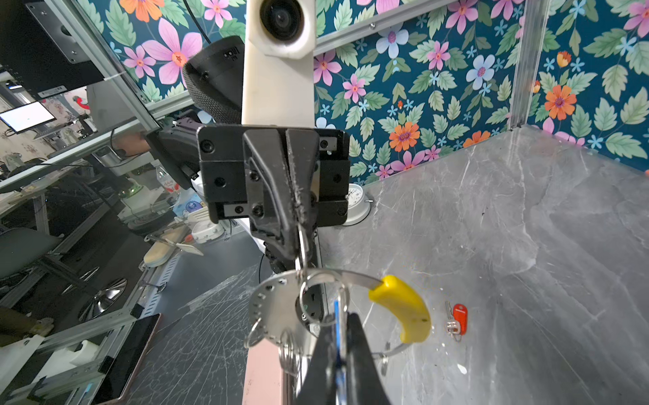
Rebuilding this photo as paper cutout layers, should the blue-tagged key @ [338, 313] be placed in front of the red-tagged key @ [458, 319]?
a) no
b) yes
b

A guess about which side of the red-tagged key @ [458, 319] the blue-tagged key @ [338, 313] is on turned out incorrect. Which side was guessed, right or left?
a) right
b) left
a

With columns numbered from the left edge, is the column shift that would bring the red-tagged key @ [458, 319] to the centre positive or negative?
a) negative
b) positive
a

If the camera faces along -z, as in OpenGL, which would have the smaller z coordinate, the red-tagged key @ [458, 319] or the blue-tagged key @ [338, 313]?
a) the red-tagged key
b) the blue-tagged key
a

